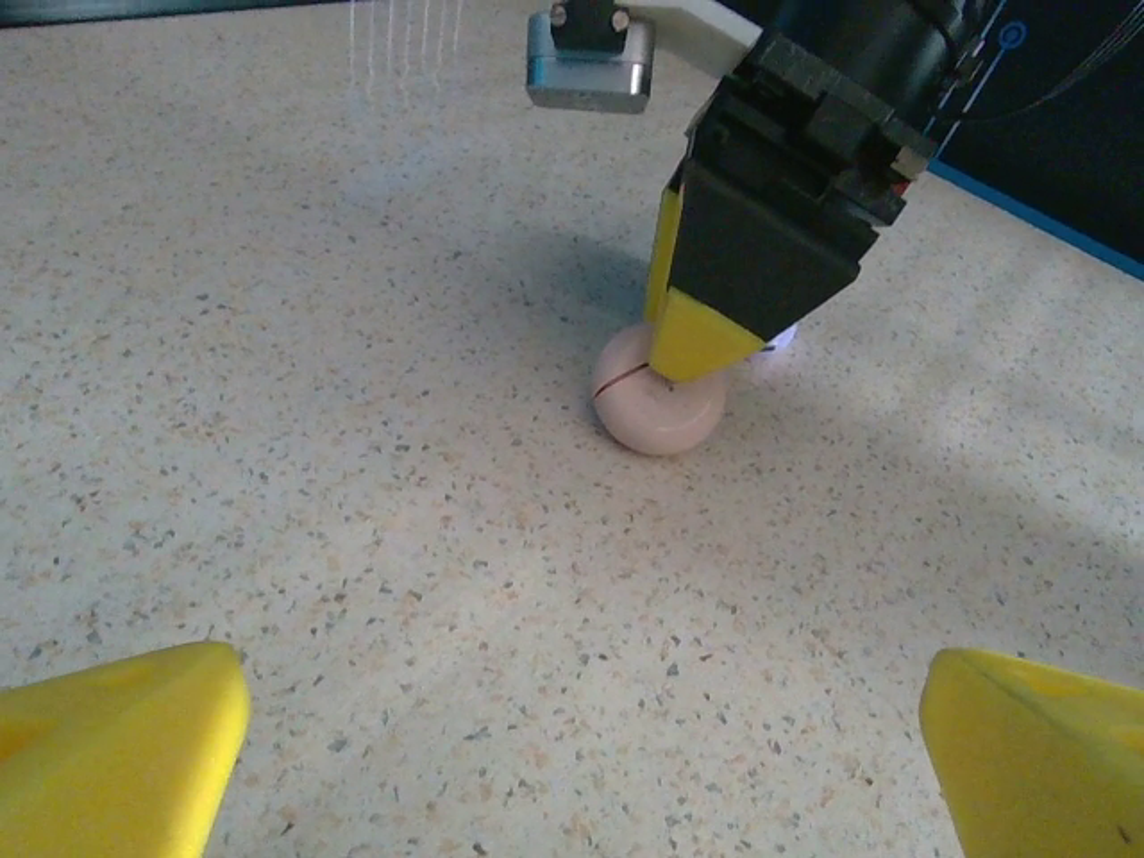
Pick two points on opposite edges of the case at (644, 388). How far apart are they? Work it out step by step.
True size ≈ 4.9 cm
Opposite edges: (598, 360), (711, 431)
Size in pixels = √((711 - 598)² + (431 - 360)²) = 133 px
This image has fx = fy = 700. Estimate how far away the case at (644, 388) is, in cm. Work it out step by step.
Depth = focal length × true size / size in pixels = 700 × 4.9 / 133 = 25.8 cm
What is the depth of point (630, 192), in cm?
40.1
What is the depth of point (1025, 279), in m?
0.437
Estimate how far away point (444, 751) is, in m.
0.175
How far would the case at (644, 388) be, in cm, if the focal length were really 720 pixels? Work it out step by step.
Depth = focal length × true size / size in pixels = 720 × 4.9 / 133 = 26.5 cm
